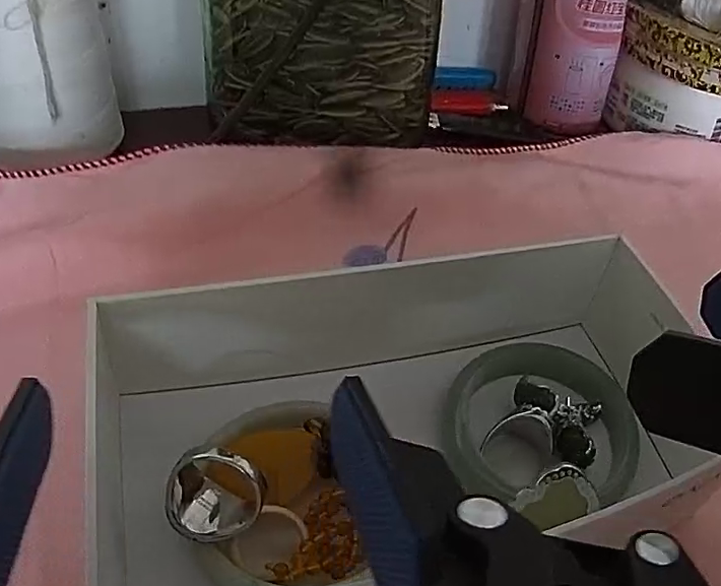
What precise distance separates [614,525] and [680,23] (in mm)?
299

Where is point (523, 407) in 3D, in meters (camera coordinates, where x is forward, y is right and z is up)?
(0.195, 0.053, -0.037)

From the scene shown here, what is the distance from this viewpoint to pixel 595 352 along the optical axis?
9.29 inches

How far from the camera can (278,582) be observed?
15.2 cm

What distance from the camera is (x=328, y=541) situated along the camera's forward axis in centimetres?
16.0

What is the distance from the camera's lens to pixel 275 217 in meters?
0.25

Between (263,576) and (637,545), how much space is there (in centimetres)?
10.4

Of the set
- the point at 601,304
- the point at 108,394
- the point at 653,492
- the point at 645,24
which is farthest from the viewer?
the point at 645,24

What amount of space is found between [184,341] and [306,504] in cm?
6.2

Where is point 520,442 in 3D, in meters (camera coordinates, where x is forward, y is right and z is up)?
(0.198, 0.054, -0.049)

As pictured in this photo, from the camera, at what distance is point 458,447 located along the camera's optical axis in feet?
0.63

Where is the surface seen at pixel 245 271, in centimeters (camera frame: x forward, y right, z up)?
(24.5, -4.6, 0.8)

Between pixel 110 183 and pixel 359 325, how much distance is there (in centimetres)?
11.6

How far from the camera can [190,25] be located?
32.0cm

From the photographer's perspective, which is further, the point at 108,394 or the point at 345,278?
the point at 345,278

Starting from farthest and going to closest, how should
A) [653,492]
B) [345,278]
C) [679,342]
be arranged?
[345,278] > [653,492] > [679,342]

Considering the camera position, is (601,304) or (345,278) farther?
(601,304)

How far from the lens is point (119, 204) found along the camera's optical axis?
23.1cm

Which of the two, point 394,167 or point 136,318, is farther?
point 394,167

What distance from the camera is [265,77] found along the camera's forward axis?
27.1 centimetres

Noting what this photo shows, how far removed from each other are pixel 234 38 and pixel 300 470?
20.3 cm

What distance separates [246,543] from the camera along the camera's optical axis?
0.512 ft

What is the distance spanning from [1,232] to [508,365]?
0.669 feet
